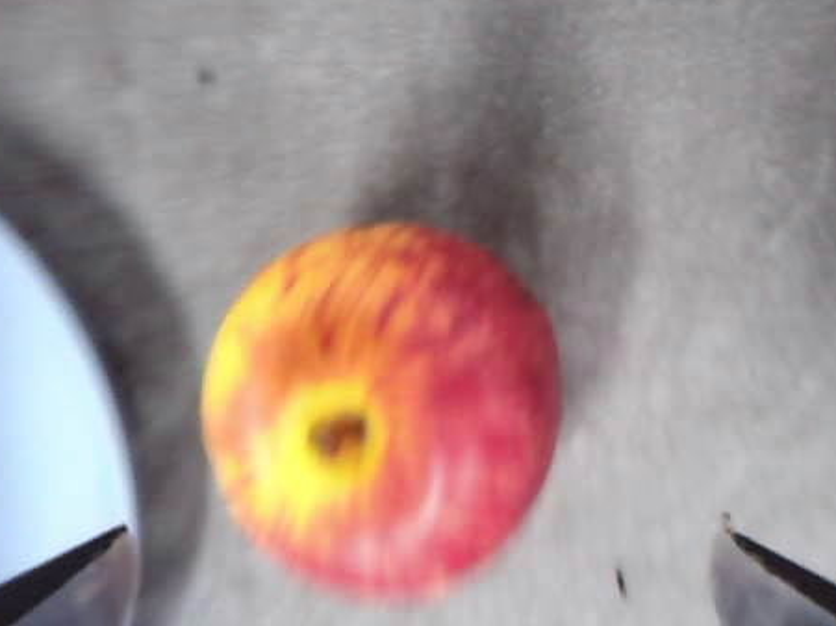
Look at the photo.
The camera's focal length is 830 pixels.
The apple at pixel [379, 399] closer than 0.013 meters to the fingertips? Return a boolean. false
